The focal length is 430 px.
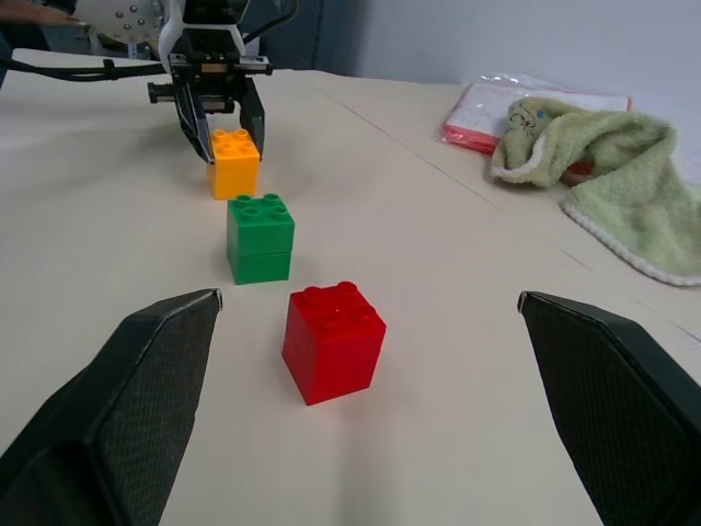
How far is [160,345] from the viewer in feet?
0.230

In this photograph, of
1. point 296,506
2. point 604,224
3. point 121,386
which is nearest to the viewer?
point 121,386

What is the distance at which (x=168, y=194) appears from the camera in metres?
0.308

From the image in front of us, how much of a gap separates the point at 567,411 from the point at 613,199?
43.2 centimetres

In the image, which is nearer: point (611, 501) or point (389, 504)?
point (611, 501)

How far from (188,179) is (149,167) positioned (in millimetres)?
35

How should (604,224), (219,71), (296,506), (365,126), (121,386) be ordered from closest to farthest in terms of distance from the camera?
(121,386) < (296,506) < (219,71) < (604,224) < (365,126)

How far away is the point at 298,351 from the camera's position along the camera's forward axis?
18.3 centimetres

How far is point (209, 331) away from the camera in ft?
0.319

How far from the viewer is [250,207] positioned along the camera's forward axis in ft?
0.774

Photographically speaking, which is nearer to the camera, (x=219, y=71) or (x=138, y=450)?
(x=138, y=450)

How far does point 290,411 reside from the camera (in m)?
0.180

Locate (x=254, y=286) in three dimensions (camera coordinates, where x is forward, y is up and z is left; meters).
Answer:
(0.246, -0.014, 0.051)

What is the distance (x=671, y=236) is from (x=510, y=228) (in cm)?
15.7

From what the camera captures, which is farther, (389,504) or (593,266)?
(593,266)

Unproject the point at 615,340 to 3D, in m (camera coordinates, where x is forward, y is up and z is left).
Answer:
(0.070, -0.013, -0.044)

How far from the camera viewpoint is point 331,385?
182 millimetres

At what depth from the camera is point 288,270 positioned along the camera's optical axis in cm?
25.2

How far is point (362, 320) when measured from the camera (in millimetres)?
175

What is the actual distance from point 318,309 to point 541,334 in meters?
0.098

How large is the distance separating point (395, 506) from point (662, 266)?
0.323 m

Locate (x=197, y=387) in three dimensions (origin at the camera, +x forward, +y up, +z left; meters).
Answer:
(0.088, -0.026, 0.030)
